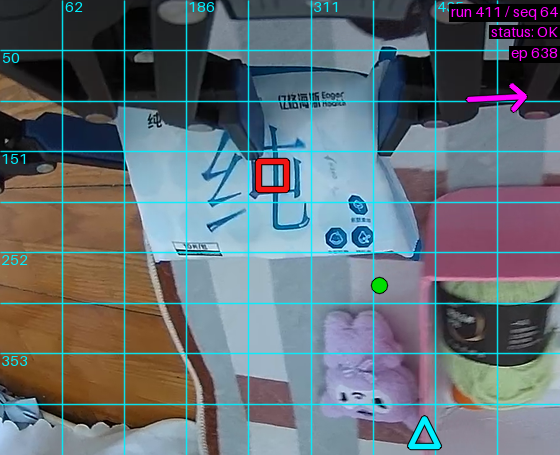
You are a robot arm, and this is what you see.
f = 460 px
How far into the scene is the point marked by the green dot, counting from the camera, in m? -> approximately 0.334 meters
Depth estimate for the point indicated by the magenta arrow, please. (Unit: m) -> approximately 0.083 meters
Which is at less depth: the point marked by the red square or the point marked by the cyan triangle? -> the point marked by the red square
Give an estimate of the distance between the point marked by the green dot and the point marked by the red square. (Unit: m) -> approximately 0.196 meters
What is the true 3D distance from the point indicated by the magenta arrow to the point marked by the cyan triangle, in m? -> approximately 0.218 meters
